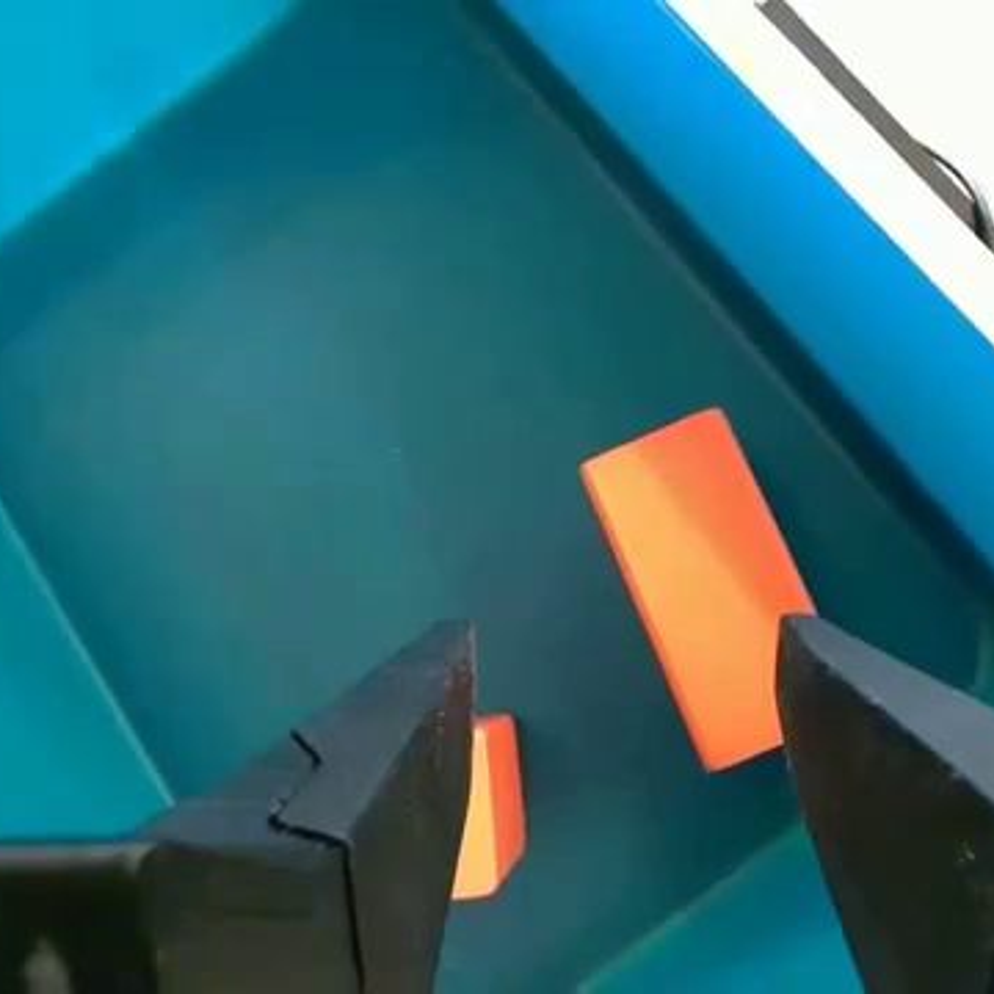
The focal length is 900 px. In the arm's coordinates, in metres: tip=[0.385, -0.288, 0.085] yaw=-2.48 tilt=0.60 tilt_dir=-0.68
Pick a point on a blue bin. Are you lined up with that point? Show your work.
Blue bin: at (180, 299)
Where the gripper would land if lowered straight down: (659, 674)
Error right in the image ≈ -0.116 m
Error up in the image ≈ 0.093 m
Image right, in the arm's axes = (cos(yaw), sin(yaw)) = (cos(-2.48), sin(-2.48)) = (-0.789, -0.614)
Image up, in the arm's axes = (-sin(yaw), cos(yaw)) = (0.614, -0.789)
Move = error right × image right + error up × image up = -0.116 × (-0.789, -0.614) + 0.093 × (0.614, -0.789) = (0.149, -0.002) m
Target = tip + move = (0.385, -0.288) + (0.149, -0.002) = (0.534, -0.290) m
Distance to move = √(0.149² + (-0.002)²) = 0.149 m
Lined up (within 0.02 m)? 0.149 ≥ 0.02, so no
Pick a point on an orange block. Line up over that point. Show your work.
Orange block: at (702, 553)
Where the gripper would land if lowered straight down: (659, 674)
Error right in the image ≈ 0.010 m
Error up in the image ≈ 0.020 m
Image right, in the arm's axes = (cos(yaw), sin(yaw)) = (cos(-2.48), sin(-2.48)) = (-0.789, -0.614)
Image up, in the arm's axes = (-sin(yaw), cos(yaw)) = (0.614, -0.789)
Move = error right × image right + error up × image up = 0.010 × (-0.789, -0.614) + 0.020 × (0.614, -0.789) = (0.004, -0.022) m
Target = tip + move = (0.385, -0.288) + (0.004, -0.022) = (0.389, -0.310) m
Distance to move = √(0.004² + (-0.022)²) = 0.022 m
Lined up before the move (within 0.02 m)? 0.022 ≥ 0.02, so no
